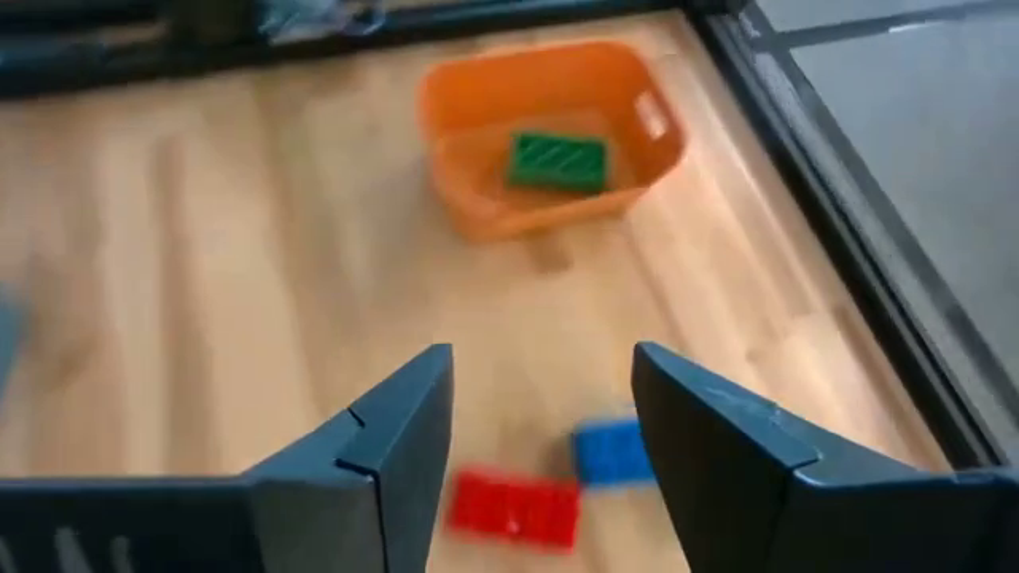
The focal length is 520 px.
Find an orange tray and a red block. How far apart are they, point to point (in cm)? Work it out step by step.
Orange tray: at (476, 215), depth ≈ 30.6 cm
Red block: at (513, 505), depth ≈ 25.5 cm
Difference in the image plane ≈ 15.1 cm
Depth difference = 30.6 - 25.5 = 5.1 cm
Distance = √(difference in the image plane² + depth difference²) = √(15.1² + 5.1²) = 15.9 cm
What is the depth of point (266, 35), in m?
0.339
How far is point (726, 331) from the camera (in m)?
0.329
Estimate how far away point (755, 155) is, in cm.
38.7
